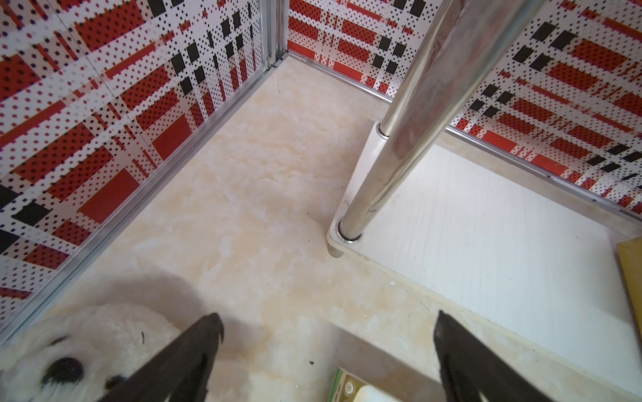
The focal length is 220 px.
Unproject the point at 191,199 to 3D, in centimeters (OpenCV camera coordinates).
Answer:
(-17.5, 0.2, 29.7)

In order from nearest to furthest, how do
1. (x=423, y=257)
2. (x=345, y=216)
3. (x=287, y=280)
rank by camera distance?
(x=345, y=216)
(x=423, y=257)
(x=287, y=280)

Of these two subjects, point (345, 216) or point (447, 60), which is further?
point (345, 216)

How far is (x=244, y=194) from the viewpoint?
313mm

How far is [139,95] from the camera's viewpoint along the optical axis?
28.3cm

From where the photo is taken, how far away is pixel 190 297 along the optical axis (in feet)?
0.810

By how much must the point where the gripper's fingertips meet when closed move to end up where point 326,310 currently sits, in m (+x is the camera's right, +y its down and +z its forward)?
(0.002, 0.073, 0.172)

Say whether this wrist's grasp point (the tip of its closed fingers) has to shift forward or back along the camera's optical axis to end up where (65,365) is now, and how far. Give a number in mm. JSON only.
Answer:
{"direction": "forward", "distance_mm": 45}

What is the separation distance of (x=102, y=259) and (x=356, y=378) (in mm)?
291

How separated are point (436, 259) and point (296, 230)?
17.2 centimetres

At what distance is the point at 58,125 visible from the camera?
22.0cm

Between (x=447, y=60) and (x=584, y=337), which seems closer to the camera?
(x=447, y=60)

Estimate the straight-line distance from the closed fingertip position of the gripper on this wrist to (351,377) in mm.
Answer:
144

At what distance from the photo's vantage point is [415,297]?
293 mm

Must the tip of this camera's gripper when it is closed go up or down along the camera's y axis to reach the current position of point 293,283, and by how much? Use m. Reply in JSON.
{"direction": "down", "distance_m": 0.046}

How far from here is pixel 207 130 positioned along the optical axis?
1.311 feet

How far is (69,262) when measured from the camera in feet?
0.924

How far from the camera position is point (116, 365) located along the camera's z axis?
0.158 meters

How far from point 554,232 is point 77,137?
0.582 meters

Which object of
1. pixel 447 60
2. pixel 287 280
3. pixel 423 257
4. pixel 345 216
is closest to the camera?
pixel 447 60

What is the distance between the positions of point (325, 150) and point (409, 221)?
7.00 inches

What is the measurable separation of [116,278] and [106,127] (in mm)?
162

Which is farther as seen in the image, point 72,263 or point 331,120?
point 331,120

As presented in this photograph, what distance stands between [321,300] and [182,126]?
0.337m

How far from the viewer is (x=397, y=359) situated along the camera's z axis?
10.13 inches

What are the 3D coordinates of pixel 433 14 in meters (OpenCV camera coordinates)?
(0.185, -0.291, 0.381)

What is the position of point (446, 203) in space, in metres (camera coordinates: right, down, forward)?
(0.156, 0.006, 0.287)
